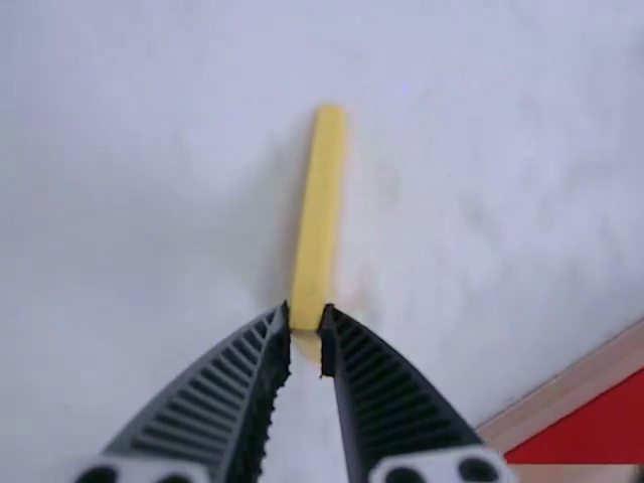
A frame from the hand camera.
- Checking: how far is the point at (330, 162) from my camera right now? Reply in plain English.
- Relative to the camera, the point at (330, 162) sits at a depth of 13.7cm.
- Between the point at (199, 439) and the point at (426, 186), which is nearer the lens? Reply in plain English.
- From the camera's viewpoint, the closer of the point at (426, 186) and the point at (199, 439) is the point at (199, 439).
- What is the depth separation between the point at (295, 79) and the point at (207, 328), the farther of the two? Reply in plain English.
- In this image, the point at (207, 328) is behind the point at (295, 79) by roughly 3.7cm.
- i need the depth for the point at (554, 346)
Reply in plain English.
- The point at (554, 346) has a depth from the camera of 17.2cm.
- How far away from the viewer does the point at (16, 403) sit? Reply in plain English.
- In camera coordinates, the point at (16, 403) has a depth of 18.9cm.
- What is the direct line distance between the point at (295, 79) and the point at (330, 162)? Reply in plain English.
- The distance from the point at (295, 79) to the point at (330, 162) is 2.6cm.
